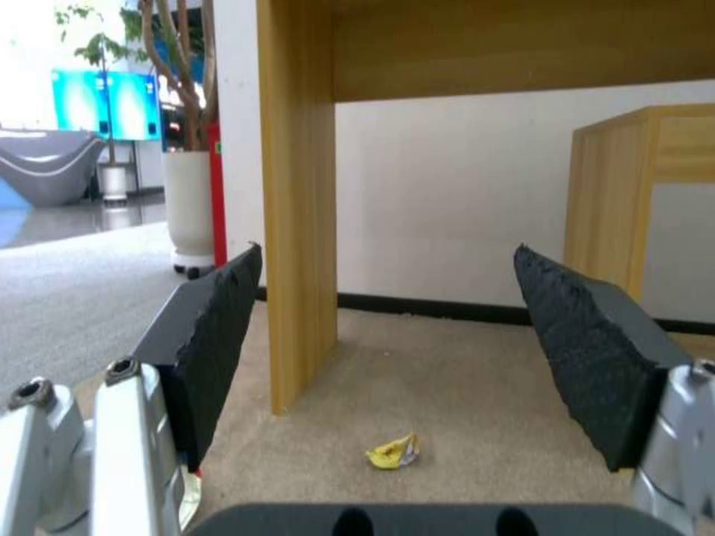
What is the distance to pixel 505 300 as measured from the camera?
1.367 m

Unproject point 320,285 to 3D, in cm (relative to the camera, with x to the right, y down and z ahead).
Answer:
(-10.8, 4.1, 107.1)

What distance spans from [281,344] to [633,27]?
1.030 metres

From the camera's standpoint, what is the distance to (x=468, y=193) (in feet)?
4.434

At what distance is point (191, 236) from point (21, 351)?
83.1 cm

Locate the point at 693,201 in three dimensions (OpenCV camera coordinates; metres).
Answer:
(1.095, -0.160, 1.181)

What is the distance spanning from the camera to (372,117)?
1.403 meters

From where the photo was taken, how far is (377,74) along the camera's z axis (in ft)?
3.493

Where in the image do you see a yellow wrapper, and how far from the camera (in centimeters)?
(392,451), 73.2 centimeters

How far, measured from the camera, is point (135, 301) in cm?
163.7

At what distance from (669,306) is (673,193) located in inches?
11.46

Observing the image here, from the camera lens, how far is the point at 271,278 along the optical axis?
0.811 meters

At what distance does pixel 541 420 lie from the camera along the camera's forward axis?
0.862 meters

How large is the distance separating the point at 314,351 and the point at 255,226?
68.4cm

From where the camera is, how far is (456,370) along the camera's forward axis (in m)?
1.067

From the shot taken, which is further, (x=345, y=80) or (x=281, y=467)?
(x=345, y=80)

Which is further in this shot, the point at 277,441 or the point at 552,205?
the point at 552,205

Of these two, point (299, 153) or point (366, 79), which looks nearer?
point (299, 153)
